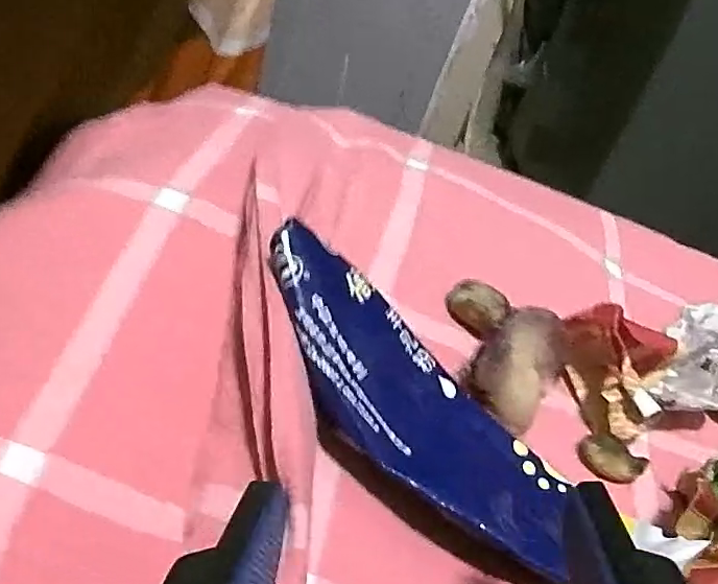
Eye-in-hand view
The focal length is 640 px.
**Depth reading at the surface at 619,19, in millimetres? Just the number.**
1093

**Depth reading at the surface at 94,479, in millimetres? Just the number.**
121

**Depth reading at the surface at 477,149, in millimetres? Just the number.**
1602

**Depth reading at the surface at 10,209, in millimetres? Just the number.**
190

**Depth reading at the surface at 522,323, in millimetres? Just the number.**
190

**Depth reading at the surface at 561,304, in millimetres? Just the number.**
253

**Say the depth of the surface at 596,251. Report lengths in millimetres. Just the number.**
298

